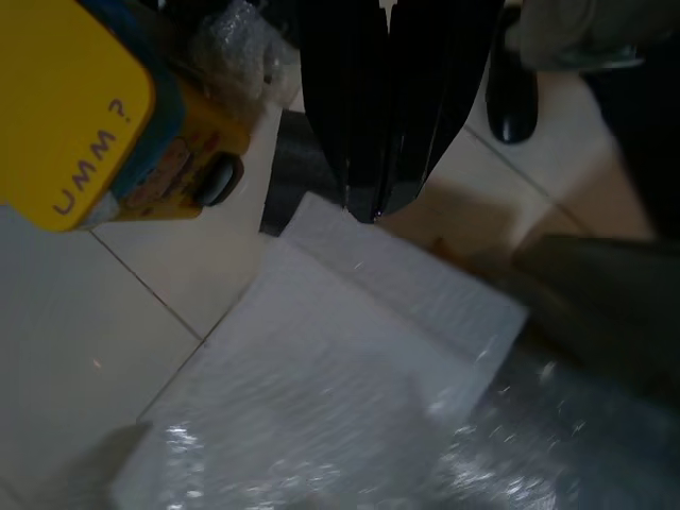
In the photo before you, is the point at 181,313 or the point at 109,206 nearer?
the point at 109,206

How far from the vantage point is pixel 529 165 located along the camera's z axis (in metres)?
0.65

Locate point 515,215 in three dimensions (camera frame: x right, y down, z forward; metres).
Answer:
(0.276, -0.075, 0.657)

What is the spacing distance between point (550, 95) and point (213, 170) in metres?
0.54

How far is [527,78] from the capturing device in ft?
2.05

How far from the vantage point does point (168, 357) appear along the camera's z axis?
777mm

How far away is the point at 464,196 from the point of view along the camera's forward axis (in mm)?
668

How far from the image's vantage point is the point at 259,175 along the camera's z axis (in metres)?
0.71

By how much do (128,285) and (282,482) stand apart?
61.9 cm

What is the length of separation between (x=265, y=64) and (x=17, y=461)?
94.2cm

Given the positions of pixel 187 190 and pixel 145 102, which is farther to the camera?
pixel 187 190

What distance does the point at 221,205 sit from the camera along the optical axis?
0.73 metres

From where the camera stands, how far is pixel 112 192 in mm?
459

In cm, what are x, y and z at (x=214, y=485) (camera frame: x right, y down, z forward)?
(-9.2, 16.0, 29.8)

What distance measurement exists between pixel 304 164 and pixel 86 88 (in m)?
0.34

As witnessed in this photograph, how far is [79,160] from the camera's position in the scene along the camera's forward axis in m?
0.43

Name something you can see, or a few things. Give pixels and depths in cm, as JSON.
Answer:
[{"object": "yellow pack", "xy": [95, 117], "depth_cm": 42.1}]

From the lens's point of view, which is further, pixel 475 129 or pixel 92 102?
pixel 475 129
